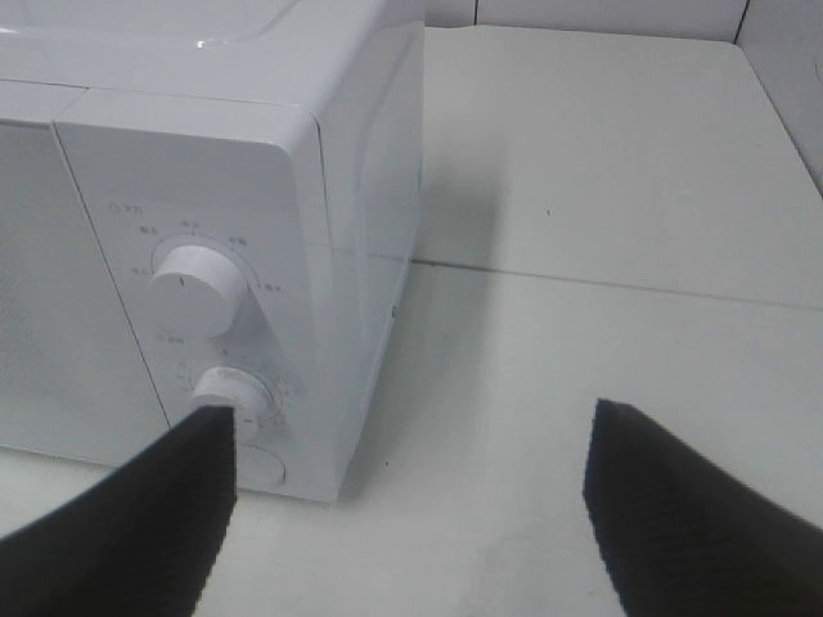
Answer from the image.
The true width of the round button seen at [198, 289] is 3.6 centimeters.
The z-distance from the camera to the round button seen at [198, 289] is 26.0 centimeters.
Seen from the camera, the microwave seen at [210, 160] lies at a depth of 24.0 centimeters.
